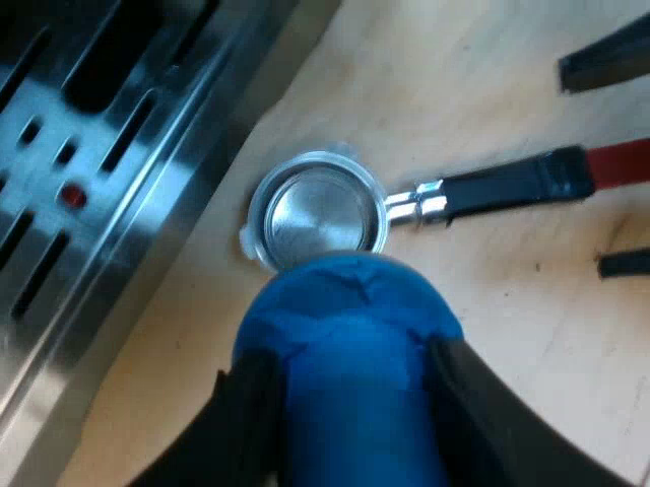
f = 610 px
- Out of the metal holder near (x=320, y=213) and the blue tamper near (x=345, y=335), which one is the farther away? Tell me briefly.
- The metal holder, I'd say.
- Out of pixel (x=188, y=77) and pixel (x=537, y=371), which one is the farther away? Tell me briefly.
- Pixel (x=537, y=371), I'd say.
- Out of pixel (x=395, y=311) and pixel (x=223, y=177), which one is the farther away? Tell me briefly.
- Pixel (x=223, y=177), I'd say.
